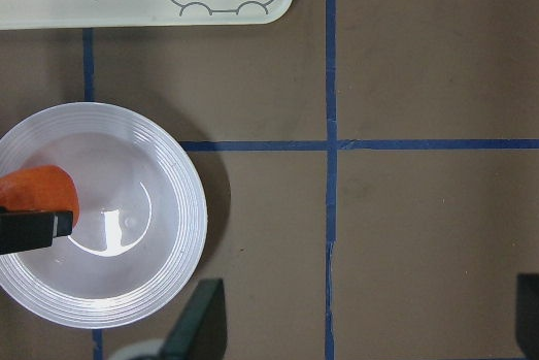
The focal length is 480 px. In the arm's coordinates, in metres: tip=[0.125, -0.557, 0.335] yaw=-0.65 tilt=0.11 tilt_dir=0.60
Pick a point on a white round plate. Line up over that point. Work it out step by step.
White round plate: at (129, 256)
Where the gripper would land: (333, 168)
Gap right in the image ≈ -0.211 m
Gap up in the image ≈ -0.085 m
Image right, in the arm's axes = (cos(yaw), sin(yaw)) = (cos(-0.65), sin(-0.65)) = (0.796, -0.605)
Image up, in the arm's axes = (-sin(yaw), cos(yaw)) = (0.605, 0.796)
Move = gap right × image right + gap up × image up = -0.211 × (0.796, -0.605) + (-0.085) × (0.605, 0.796) = (-0.219, 0.060) m
Target = tip + move = (0.125, -0.557) + (-0.219, 0.060) = (-0.094, -0.497) m
Distance to move = √((-0.219)² + 0.060²) = 0.227 m
Lined up before the move (within 0.02 m)? 0.227 ≥ 0.02, so no
